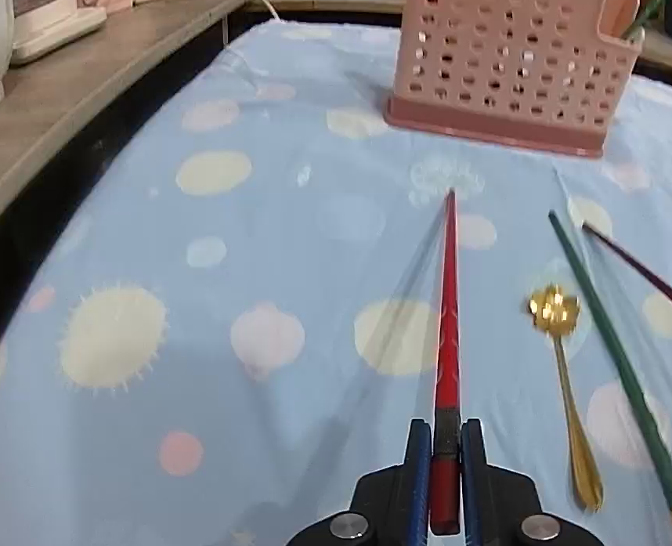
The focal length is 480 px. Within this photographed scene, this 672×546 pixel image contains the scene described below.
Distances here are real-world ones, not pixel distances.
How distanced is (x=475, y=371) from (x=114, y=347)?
6.92 inches

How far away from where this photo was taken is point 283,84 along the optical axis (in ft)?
1.37

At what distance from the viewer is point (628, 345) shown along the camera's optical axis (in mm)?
214

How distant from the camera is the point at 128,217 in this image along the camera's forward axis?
0.29m

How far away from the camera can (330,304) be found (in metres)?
0.24

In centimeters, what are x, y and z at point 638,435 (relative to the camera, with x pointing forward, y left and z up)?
(17.8, -13.5, -7.4)

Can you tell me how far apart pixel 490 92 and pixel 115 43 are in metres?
0.41

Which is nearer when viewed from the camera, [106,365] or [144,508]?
[144,508]

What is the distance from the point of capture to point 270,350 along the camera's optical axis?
0.22m

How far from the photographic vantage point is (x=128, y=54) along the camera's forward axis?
0.41 m

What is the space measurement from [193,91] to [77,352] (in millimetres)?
286

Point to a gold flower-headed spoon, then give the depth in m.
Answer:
(562, 379), 0.203 m

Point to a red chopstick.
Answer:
[446, 340]

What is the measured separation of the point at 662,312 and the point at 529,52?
0.681 feet

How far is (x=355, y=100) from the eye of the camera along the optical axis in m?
0.39

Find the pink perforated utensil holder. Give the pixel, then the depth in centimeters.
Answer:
[507,50], 31.0 centimeters

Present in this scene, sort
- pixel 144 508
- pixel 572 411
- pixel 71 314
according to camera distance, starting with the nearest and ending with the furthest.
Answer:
pixel 144 508 < pixel 572 411 < pixel 71 314

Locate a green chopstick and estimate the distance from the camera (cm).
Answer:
[626,374], 19.9 cm

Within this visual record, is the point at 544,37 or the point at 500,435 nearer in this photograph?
the point at 500,435

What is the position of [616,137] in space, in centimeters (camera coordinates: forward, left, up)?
(37.8, -25.2, 13.2)

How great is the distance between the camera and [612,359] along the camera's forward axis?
20.9cm
